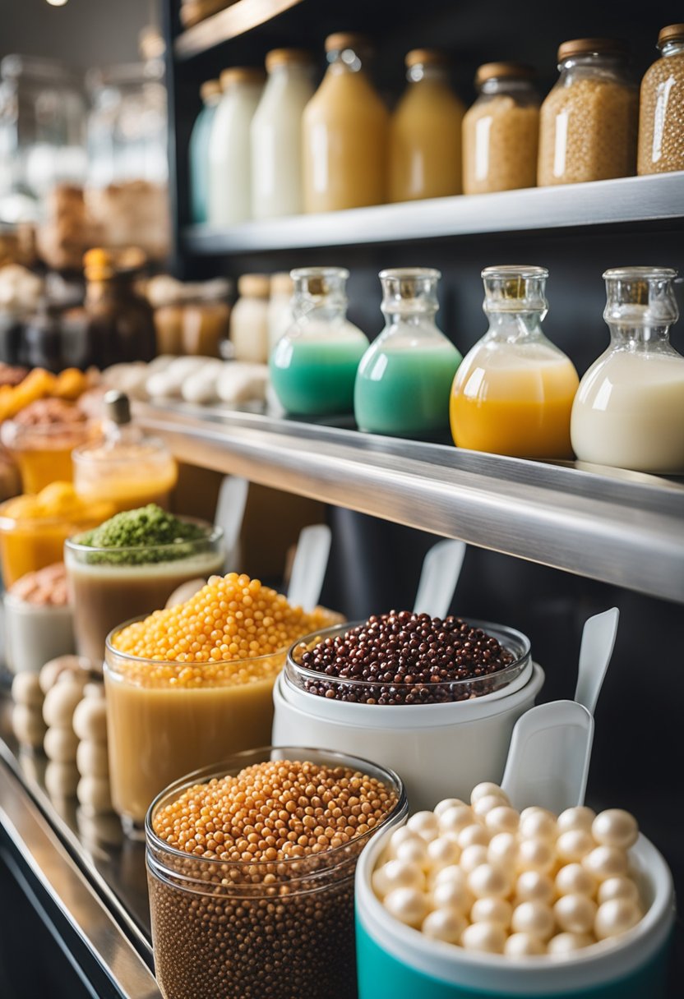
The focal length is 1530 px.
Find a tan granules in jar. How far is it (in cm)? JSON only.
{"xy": [587, 132], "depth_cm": 136.1}
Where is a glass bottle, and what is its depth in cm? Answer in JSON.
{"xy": [514, 375], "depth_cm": 133.4}
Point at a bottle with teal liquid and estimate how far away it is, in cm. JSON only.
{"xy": [406, 361], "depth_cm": 147.2}
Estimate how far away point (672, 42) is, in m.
1.280
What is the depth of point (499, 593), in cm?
168.3
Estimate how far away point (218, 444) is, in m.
1.689
